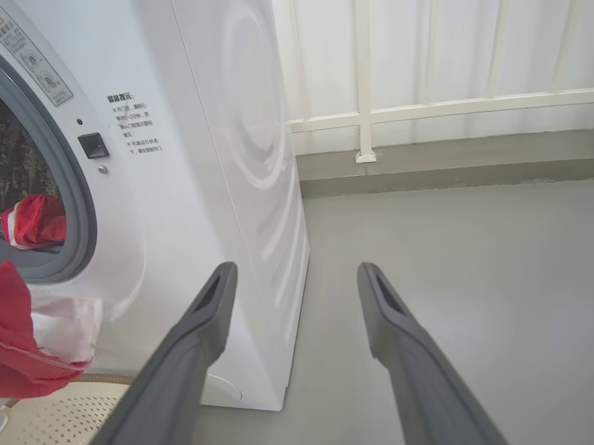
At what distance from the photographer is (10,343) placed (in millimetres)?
243

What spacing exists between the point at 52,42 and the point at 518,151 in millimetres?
1176

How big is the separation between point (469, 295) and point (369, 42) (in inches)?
30.04

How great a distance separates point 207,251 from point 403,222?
720mm

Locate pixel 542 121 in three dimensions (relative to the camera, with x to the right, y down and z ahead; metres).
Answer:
(0.834, -0.343, 1.057)

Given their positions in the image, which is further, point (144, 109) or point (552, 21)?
point (552, 21)

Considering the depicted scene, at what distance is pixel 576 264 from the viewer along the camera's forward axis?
635 mm

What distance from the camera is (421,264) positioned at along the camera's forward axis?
28.37 inches

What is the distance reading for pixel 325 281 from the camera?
0.722 m

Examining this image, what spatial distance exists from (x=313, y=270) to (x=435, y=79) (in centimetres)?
74.5

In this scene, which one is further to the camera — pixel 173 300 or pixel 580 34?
pixel 580 34

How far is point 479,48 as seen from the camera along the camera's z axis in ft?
3.160

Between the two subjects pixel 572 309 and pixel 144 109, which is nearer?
pixel 144 109

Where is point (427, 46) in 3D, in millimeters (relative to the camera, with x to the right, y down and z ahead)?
(395, -531, 962)

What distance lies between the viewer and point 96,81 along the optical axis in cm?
21.3

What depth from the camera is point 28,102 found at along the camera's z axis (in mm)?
244

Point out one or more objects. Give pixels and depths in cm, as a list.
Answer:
- white railing (450,107): 101.0 cm

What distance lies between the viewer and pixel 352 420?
440 mm
